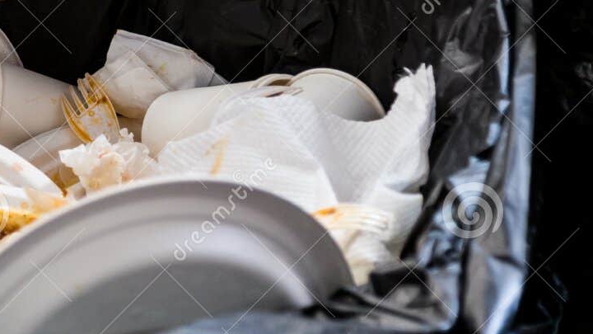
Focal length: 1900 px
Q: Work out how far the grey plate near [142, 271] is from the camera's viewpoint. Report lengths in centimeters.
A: 93.2
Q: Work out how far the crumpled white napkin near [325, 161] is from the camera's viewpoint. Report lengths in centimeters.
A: 111.9
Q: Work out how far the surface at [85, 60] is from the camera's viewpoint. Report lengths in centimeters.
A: 133.1
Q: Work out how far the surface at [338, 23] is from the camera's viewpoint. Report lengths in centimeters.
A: 123.2
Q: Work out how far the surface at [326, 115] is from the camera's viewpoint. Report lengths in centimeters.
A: 113.5
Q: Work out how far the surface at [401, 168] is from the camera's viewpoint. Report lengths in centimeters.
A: 106.3
